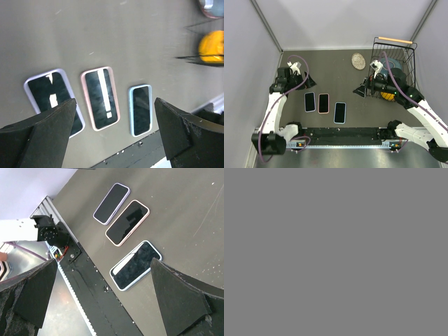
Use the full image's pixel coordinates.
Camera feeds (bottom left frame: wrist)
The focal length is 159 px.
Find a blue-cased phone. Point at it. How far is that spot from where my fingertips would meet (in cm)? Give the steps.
Where the fingertips would meet: at (103, 261), depth ~ 14.9 cm
Blue-cased phone: at (135, 265), depth ~ 44.3 cm
Ahead = object depth - fingertip depth = 44.3 - 14.9 = 29.4 cm
Right of the fingertips ~ 8.2 cm
Down from the fingertips ~ 5.0 cm
Distance = sqrt(ahead**2 + right**2 + down**2) = sqrt(29.4**2 + 8.2**2 + 5.0**2) = 30.9 cm
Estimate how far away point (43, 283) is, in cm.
11.8
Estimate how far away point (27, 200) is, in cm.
76.2
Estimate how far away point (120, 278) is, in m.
0.455
